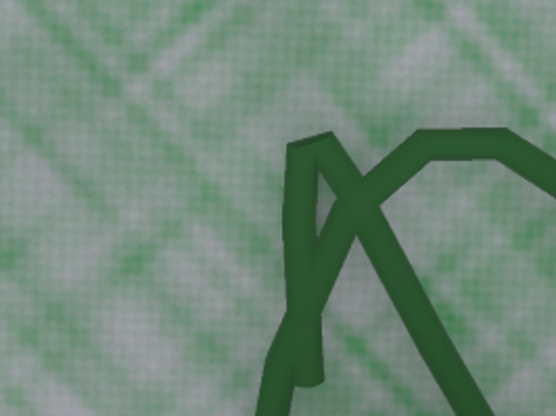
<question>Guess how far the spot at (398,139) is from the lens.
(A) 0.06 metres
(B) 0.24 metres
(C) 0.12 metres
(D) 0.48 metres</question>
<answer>C</answer>
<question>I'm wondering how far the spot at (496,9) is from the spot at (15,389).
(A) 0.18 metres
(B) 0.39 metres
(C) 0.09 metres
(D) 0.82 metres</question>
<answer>C</answer>
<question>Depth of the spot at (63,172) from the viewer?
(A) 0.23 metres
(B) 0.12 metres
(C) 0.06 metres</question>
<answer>B</answer>
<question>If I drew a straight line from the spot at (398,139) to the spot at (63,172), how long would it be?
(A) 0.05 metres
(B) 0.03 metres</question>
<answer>A</answer>
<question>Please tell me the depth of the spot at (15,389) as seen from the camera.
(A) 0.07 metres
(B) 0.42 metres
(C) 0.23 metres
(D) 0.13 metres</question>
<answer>D</answer>
